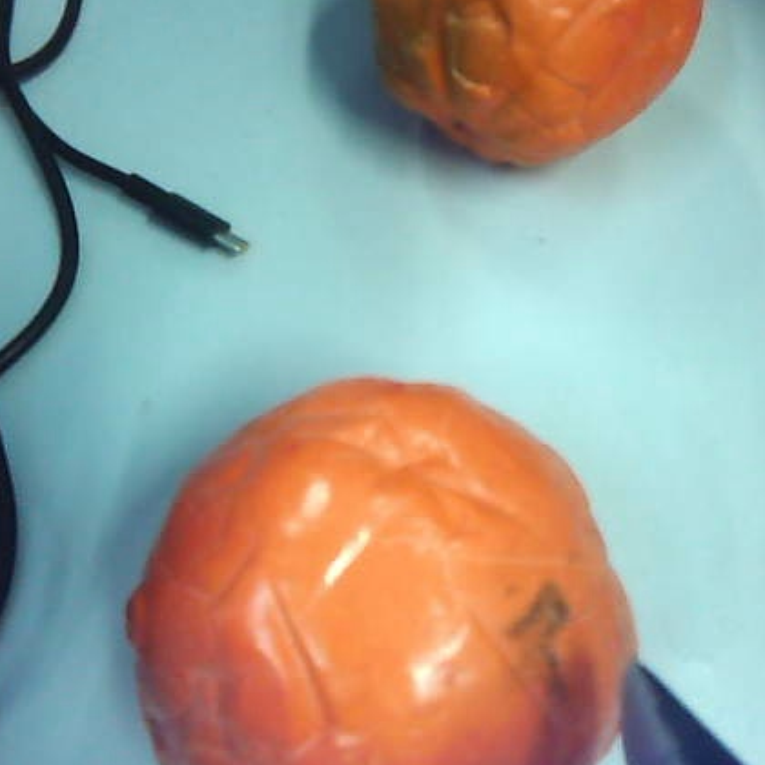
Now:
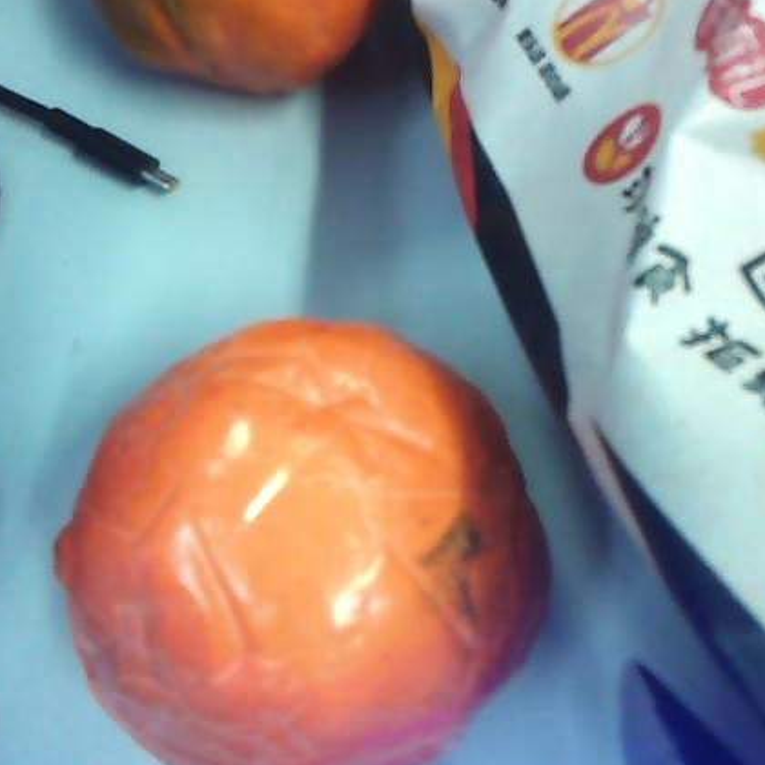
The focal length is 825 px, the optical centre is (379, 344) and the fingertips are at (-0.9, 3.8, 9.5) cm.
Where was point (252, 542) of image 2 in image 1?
[332, 607]
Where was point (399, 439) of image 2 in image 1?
[482, 503]
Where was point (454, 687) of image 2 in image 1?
out of view
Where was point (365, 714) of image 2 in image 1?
out of view
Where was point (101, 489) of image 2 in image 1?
[175, 548]
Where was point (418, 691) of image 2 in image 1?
out of view
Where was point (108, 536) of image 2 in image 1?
[183, 597]
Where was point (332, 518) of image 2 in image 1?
[414, 583]
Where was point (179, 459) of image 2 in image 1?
[256, 519]
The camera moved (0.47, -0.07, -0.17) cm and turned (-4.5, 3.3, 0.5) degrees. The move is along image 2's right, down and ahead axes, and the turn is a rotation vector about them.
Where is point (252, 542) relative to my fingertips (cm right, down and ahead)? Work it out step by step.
Same point in image 1: (332, 607)
Lens distortion: small
With the camera's turn undone = (332, 607) rotated by (4.5, -3.3, -0.5) degrees = (288, 539)
Shift in x = 288 - 252 = 36 px
Pixels from centre = 288 - 379 = -91 px
Depth = (focal length · move right - pixels from centre · move ahead) / shift = (825 · 0.47 - (-91) · (-0.17)) / 36 = (387.75 - 15.47) / 36 = 372.28 / 36 = 10.3 cm
Right of the camera = (x - centre x) · depth / focal length = (252 - 379) · 10.3 / 825 = -1.6 cm
Down from the camera = (y - centre y) · depth / focal length = (542 - 344) · 10.3 / 825 = 2.5 cm
From the fingertips = (right, down, depth) - fingertips = (-1.6, 2.5, 10.3) - (-0.9, 3.8, 9.5) = (-0.7, -1.3, 0.8) cm
Between the fingers? maybe
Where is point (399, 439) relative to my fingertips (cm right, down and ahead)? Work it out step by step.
Same point in image 1: (482, 503)
Lens distortion: small
With the camera's turn undone = (482, 503) rotated by (4.5, -3.3, -0.5) degrees = (434, 435)
Shift in x = 434 - 399 = 35 px
Pixels from centre = 434 - 379 = 55 px
Depth = (focal length · move right - pixels from centre · move ahead) / shift = (825 · 0.47 - 55 · (-0.17)) / 35 = (387.75 - (-9.35)) / 35 = 397.1 / 35 = 11.3 cm
Right of the camera = (x - centre x) · depth / focal length = (399 - 379) · 11.3 / 825 = 0.3 cm
Down from the camera = (y - centre y) · depth / focal length = (439 - 344) · 11.3 / 825 = 1.3 cm
From the fingertips = (right, down, depth) - fingertips = (0.3, 1.3, 11.3) - (-0.9, 3.8, 9.5) = (1.2, -2.5, 1.8) cm
Between the fingers? no
